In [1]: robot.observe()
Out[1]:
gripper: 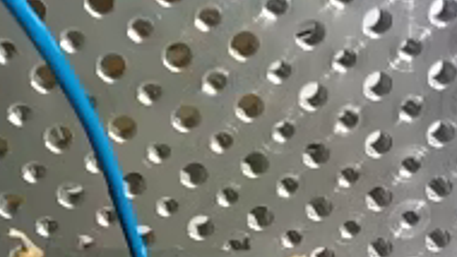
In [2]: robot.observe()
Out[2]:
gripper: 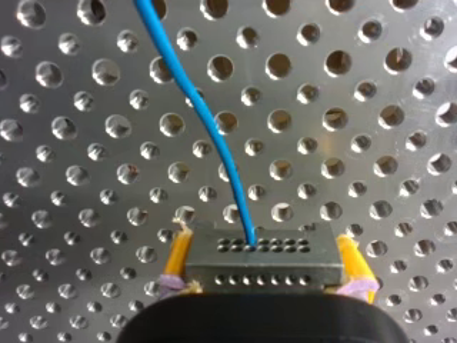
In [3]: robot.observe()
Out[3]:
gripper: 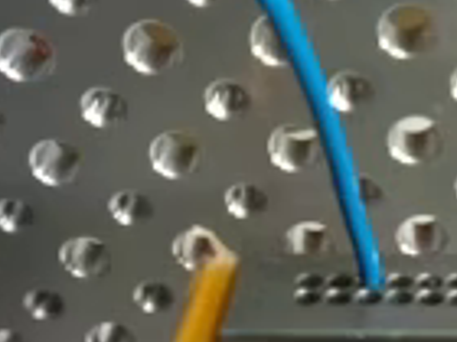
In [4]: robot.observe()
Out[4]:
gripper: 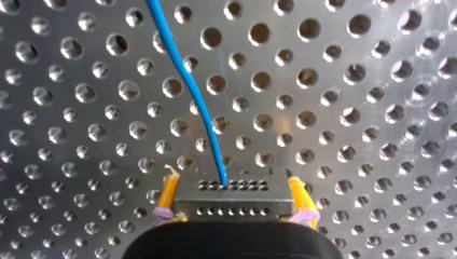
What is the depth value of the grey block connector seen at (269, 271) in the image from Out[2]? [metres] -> About 0.113 m from the camera.
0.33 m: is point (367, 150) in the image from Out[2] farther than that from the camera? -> No.
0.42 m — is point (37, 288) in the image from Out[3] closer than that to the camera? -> Yes.
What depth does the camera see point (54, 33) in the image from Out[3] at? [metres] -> Looks like 0.159 m.
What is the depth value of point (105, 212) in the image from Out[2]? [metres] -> Point (105, 212) in the image from Out[2] sits about 0.182 m away.
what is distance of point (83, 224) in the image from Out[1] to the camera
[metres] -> The depth is 0.233 m.
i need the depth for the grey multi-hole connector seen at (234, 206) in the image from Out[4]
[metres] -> Roughly 0.111 m.
